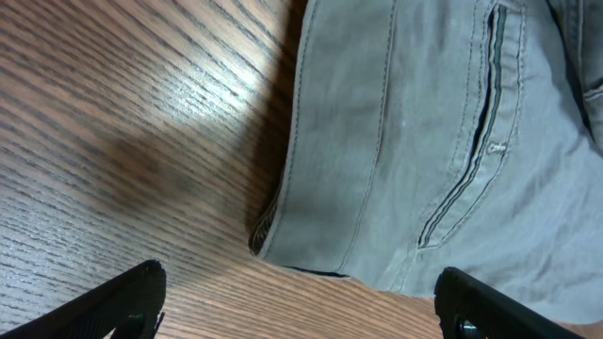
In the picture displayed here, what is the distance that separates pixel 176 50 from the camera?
10.8 cm

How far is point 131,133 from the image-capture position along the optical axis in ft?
0.36

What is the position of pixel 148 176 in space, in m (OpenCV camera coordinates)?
(-0.060, 0.002, 0.117)

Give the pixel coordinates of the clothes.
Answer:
(405, 141)

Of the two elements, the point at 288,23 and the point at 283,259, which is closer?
the point at 288,23

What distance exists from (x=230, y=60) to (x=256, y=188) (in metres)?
0.06

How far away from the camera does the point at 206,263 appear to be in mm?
140

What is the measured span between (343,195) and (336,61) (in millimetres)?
62

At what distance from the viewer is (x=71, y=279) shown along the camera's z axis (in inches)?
4.57

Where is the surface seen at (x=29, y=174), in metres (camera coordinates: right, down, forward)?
(-0.091, 0.001, 0.101)

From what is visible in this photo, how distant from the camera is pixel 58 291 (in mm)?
116

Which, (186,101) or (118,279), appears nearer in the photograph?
(118,279)

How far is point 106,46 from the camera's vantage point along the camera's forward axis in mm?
99

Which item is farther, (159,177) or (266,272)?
(266,272)

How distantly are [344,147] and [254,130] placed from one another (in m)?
0.04

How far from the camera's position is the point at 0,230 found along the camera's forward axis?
0.10m

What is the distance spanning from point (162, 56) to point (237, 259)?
0.09 metres

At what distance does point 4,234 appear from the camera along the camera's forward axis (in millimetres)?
103
